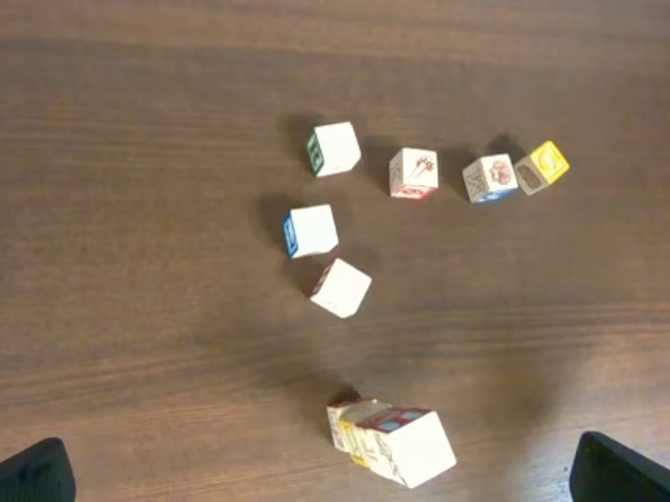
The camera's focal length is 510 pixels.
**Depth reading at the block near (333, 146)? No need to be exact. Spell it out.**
fifteen inches

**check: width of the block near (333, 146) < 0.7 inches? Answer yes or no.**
no

